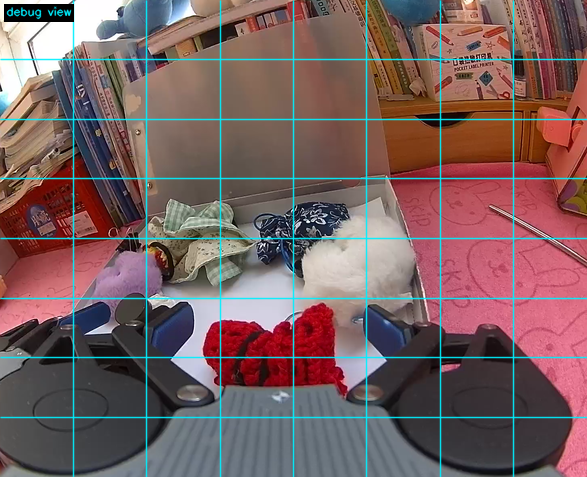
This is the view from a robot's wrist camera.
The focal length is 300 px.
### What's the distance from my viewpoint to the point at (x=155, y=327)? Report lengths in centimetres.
9.8 cm

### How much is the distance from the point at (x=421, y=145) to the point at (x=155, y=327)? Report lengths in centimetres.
33.2 cm

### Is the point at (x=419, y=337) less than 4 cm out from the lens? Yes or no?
no

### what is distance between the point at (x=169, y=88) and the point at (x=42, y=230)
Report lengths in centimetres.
39.6 cm

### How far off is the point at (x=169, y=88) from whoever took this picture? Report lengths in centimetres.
31.4 cm

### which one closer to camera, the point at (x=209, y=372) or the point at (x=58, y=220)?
the point at (x=209, y=372)

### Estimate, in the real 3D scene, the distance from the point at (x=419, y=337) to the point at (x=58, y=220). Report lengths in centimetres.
56.3 cm

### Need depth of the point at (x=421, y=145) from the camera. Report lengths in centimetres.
32.0 cm

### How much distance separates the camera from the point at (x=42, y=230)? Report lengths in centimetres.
43.1 cm

